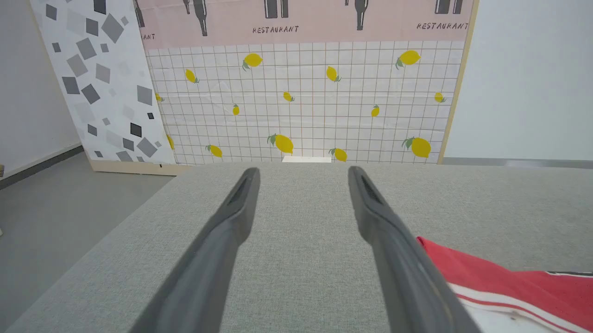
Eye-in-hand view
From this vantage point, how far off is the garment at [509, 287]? 208 millimeters
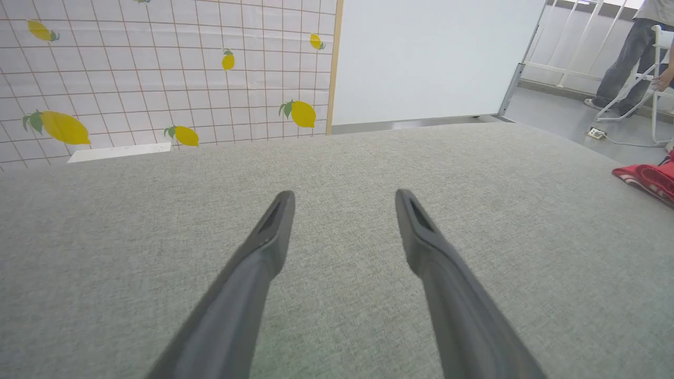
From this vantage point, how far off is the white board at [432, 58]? 1078 millimeters
